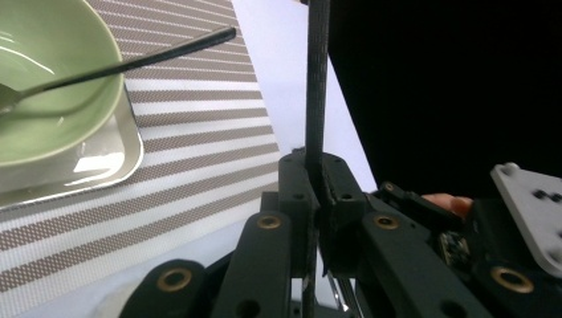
Q1. distance from the surface at (366, 104) to the surface at (129, 166)?
A1. I get 54.6 cm.

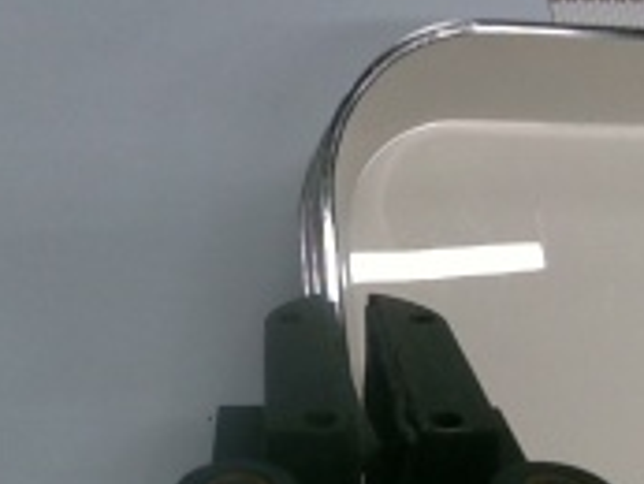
Q2. distance from the surface at (117, 98) to the surface at (634, 65)?
A2. I get 9.1 cm.

